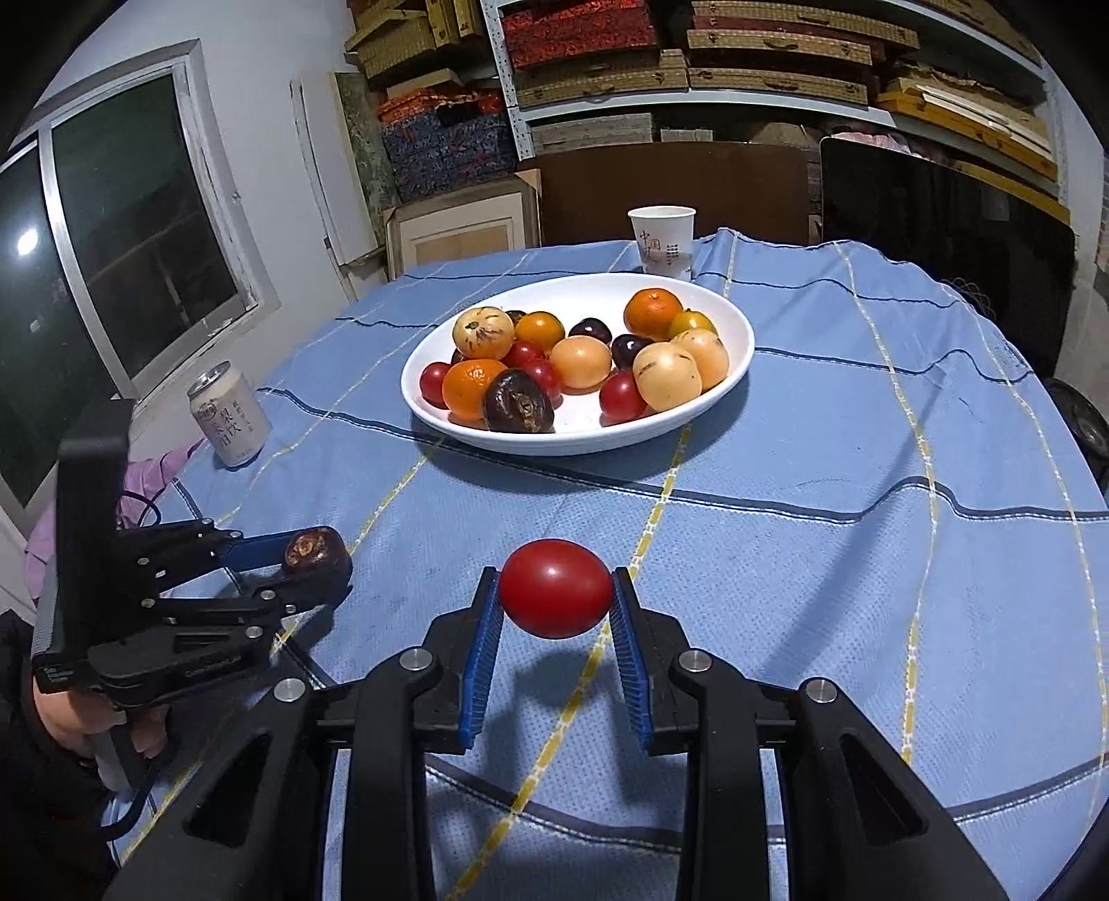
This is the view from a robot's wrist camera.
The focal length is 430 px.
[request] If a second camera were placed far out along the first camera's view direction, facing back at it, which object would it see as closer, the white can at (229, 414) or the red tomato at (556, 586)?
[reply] the white can
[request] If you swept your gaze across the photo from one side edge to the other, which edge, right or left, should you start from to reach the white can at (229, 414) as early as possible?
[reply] left
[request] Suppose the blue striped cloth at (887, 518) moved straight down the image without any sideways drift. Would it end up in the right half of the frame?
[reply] yes
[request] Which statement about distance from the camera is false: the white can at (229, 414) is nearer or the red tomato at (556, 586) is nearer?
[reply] the white can is nearer
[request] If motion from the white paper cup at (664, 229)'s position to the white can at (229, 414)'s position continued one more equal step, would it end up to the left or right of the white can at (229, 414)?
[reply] left
